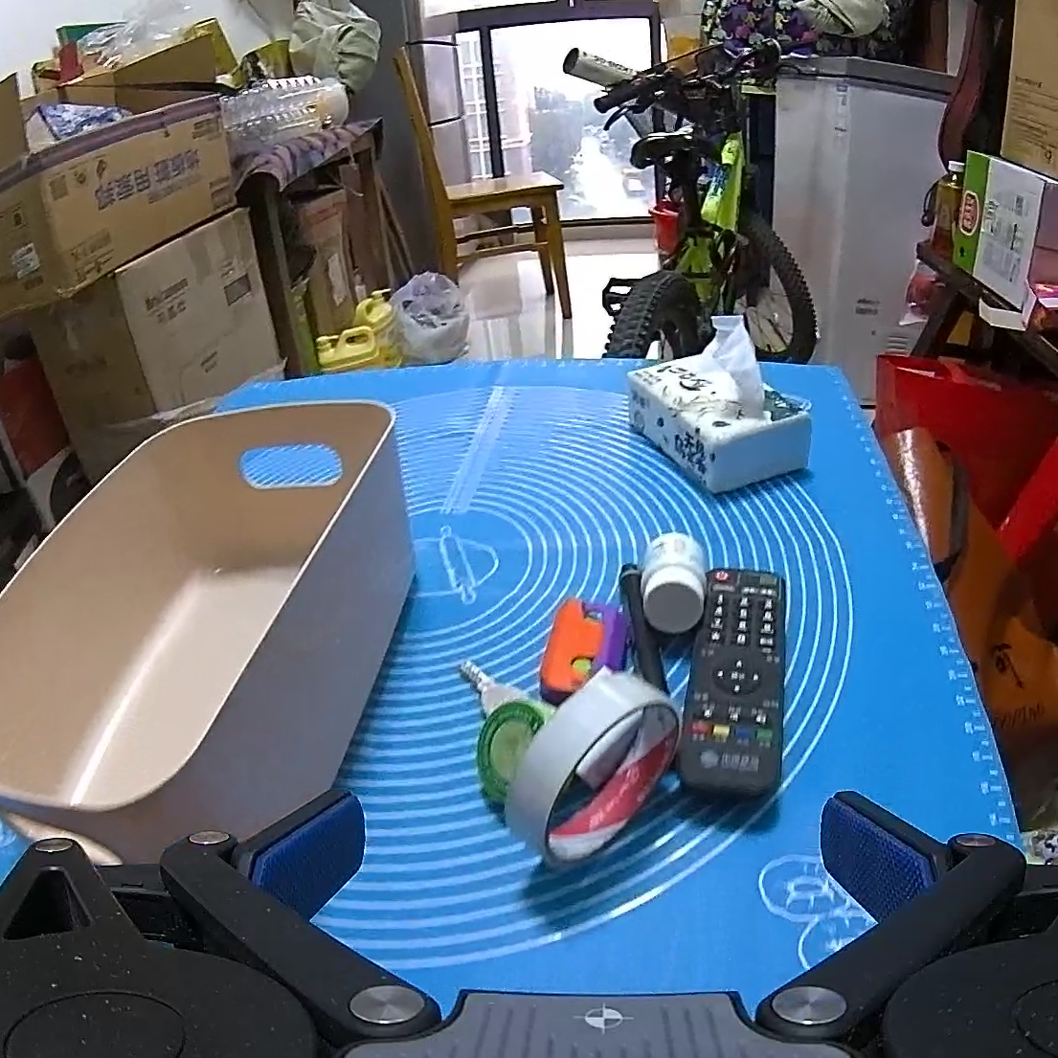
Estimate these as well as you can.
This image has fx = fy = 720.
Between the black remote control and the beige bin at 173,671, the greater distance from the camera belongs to the beige bin.
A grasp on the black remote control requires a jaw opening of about 5 centimetres.
